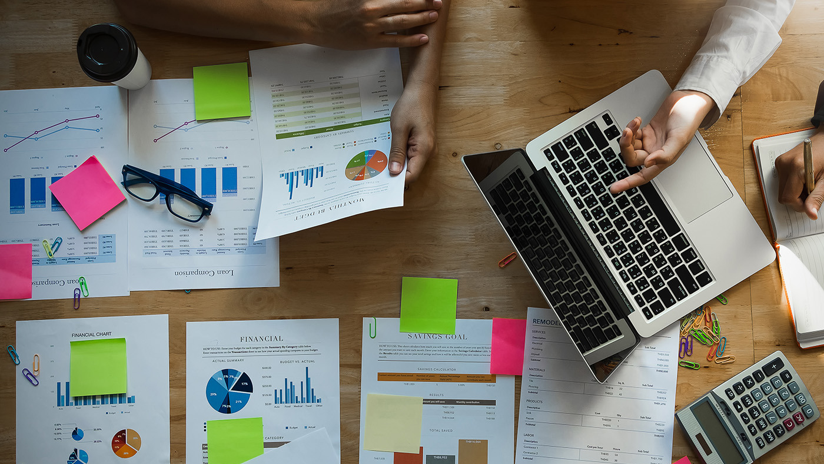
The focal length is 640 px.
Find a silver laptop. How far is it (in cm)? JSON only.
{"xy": [621, 231], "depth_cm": 84.3}
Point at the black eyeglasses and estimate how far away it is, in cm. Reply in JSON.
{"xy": [169, 189], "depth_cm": 87.2}
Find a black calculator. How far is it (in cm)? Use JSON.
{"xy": [748, 416], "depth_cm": 85.2}
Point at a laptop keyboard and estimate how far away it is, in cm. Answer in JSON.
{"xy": [626, 219], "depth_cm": 84.4}
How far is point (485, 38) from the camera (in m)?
0.893
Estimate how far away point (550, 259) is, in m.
0.820
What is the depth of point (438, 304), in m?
0.874
